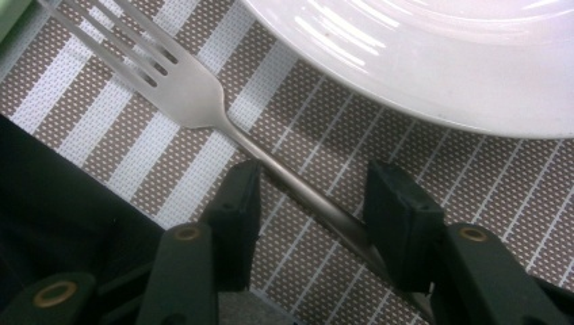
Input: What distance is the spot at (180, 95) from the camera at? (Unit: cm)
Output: 11.2 cm.
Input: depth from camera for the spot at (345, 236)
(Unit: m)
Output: 0.110 m.
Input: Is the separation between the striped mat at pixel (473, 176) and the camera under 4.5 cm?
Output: No.
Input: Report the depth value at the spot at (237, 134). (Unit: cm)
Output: 11.2 cm.
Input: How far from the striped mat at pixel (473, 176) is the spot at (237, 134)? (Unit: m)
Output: 0.092 m.
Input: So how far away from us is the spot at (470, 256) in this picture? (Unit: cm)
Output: 5.8 cm.
